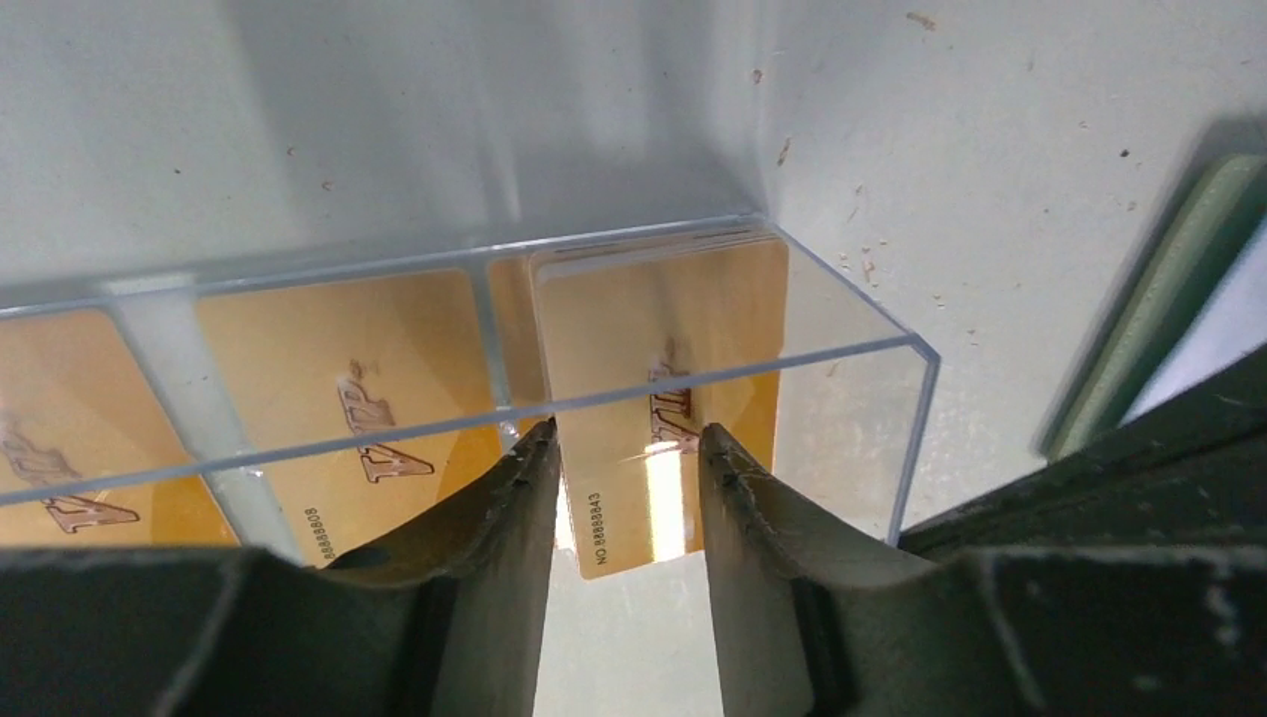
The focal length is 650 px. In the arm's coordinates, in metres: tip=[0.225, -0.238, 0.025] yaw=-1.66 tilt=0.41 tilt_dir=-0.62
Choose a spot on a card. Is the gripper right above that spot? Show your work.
Card: pixel (85, 429)
Where the gripper would land: (631, 441)
Gap right in the picture ≈ -0.113 m
Gap up in the picture ≈ 0.013 m
Picture right, in the arm's axes = (cos(yaw), sin(yaw)) = (cos(-1.66), sin(-1.66)) = (-0.089, -0.996)
Picture up, in the arm's axes = (-sin(yaw), cos(yaw)) = (0.996, -0.089)
Move = gap right × picture right + gap up × picture up = -0.113 × (-0.089, -0.996) + 0.013 × (0.996, -0.089) = (0.023, 0.111) m
Target = tip + move = (0.225, -0.238) + (0.023, 0.111) = (0.248, -0.127) m
Length of the move = √(0.023² + 0.111²) = 0.113 m
Lined up (within 0.02 m)? 0.113 ≥ 0.02, so no
